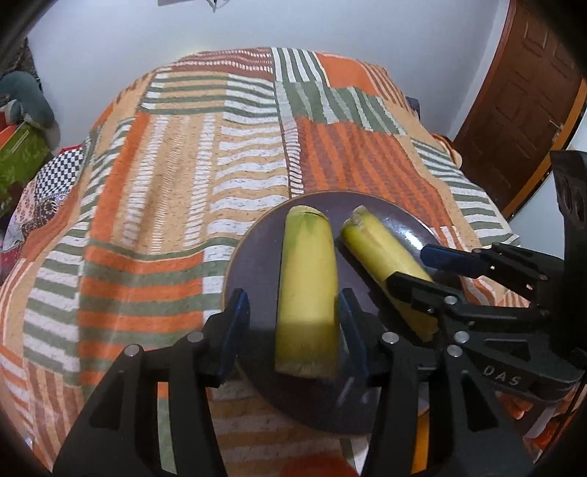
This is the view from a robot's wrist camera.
* **the dark round plate at <257, 249> distance from viewpoint (inches):** 6
* **camera depth of the spot at pixel <375, 357> (inches):** 3
* **camera-to-spot at pixel <210, 215> distance (inches):** 7
* **the spot at pixel <400, 149> distance from lens (inches):** 12
* **the spot at pixel <241, 109> depth value (inches):** 10
* **camera depth of the spot at pixel <132, 92> (inches):** 9
* **point-to-point distance the dark round plate at <257, 249>–the spot at pixel <241, 109> (inches):** 9
